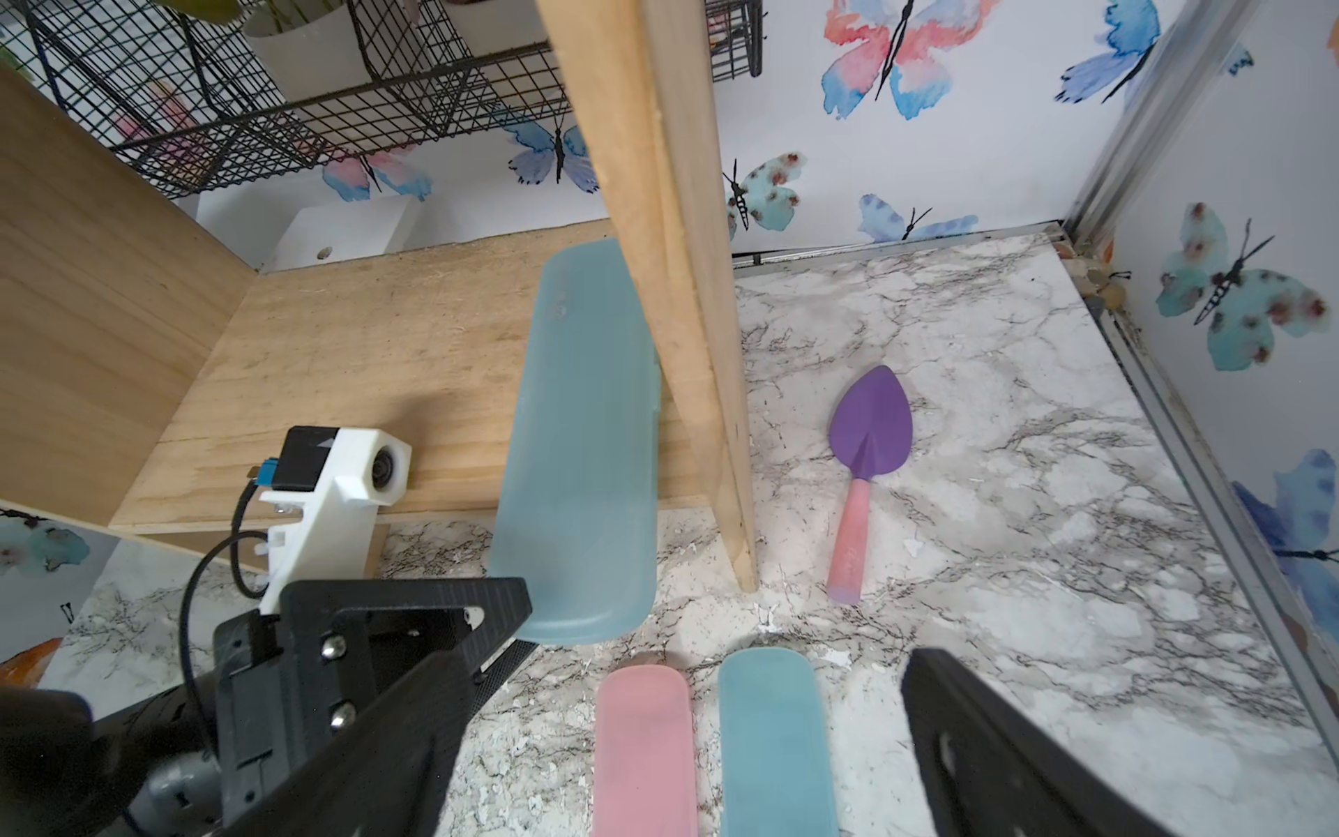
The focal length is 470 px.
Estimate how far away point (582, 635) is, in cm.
18.5
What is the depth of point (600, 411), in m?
0.23
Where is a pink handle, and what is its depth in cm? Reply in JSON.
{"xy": [853, 533], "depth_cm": 38.4}
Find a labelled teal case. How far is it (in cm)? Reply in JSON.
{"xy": [574, 536], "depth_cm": 20.0}
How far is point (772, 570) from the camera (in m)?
0.41
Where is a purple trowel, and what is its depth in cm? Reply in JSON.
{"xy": [872, 420], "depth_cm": 44.9}
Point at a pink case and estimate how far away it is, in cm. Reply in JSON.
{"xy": [644, 710], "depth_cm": 36.6}
